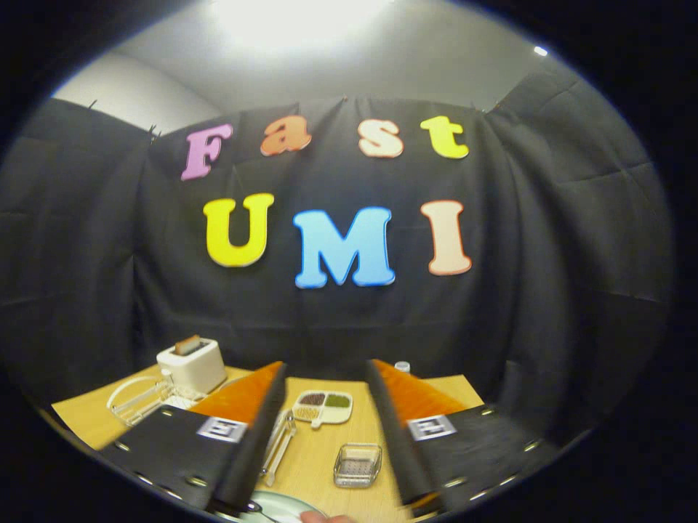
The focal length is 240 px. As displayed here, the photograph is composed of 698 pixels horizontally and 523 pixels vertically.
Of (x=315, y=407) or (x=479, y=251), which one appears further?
(x=479, y=251)

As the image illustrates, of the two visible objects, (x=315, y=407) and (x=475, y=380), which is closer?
(x=315, y=407)

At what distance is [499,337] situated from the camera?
752mm

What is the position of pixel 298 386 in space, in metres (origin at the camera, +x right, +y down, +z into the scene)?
(-0.158, 0.465, 0.664)

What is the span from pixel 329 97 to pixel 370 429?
4.848ft

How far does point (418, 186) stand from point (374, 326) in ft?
1.979

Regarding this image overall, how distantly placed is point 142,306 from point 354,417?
101.2 cm

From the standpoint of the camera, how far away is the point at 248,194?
0.834 metres

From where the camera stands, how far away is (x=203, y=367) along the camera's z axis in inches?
20.91

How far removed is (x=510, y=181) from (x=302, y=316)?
1027 mm

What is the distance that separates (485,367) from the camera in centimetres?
75.7

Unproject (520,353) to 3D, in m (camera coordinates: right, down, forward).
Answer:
(0.658, 0.381, 0.656)

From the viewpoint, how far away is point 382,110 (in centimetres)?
85.0

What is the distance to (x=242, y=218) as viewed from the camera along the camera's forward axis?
0.829m

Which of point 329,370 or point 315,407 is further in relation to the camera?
point 329,370

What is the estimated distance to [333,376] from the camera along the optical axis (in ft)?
2.578

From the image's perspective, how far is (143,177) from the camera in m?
0.803
